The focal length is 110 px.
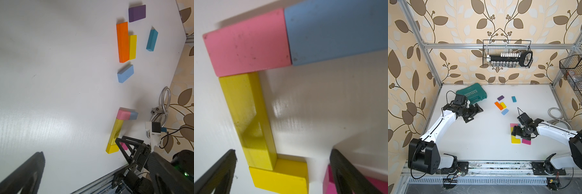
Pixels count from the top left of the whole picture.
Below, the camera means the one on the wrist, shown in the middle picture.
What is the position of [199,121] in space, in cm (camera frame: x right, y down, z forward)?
(-10.9, 2.7, 11.9)

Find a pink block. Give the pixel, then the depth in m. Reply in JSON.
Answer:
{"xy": [247, 50], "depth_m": 0.067}

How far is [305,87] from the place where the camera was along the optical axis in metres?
0.084

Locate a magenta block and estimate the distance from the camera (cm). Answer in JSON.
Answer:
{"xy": [331, 185], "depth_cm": 9.4}

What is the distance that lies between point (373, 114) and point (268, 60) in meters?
0.081

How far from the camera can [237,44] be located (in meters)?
0.067

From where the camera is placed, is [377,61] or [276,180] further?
[276,180]

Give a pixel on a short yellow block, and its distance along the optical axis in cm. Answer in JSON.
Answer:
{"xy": [279, 178], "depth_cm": 10.6}

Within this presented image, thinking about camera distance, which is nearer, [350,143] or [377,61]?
[377,61]

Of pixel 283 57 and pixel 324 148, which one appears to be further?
pixel 324 148

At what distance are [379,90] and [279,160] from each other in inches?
4.06

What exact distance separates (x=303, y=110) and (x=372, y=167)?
7.1cm

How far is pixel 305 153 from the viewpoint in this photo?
0.105 metres

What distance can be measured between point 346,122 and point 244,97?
0.081 metres

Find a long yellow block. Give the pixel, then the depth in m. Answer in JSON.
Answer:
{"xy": [247, 118], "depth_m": 0.089}

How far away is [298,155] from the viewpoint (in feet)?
0.355

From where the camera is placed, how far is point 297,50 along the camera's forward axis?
0.204 feet

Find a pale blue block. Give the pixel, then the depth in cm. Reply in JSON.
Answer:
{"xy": [356, 28], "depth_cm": 5.5}

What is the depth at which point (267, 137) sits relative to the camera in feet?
0.317

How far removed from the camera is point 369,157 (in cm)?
9.4

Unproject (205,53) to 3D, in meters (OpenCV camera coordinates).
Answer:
(-0.076, -0.035, 0.089)

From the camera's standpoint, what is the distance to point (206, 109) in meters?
0.110
